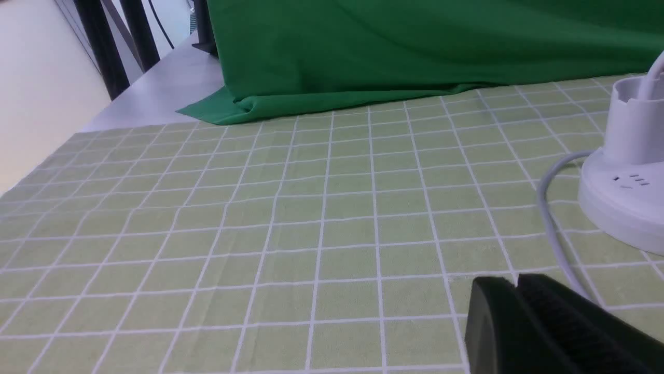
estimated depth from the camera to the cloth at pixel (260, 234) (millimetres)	420
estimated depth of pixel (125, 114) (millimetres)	745
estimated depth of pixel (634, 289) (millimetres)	308
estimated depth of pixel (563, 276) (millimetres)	324
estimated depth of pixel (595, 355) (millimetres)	86
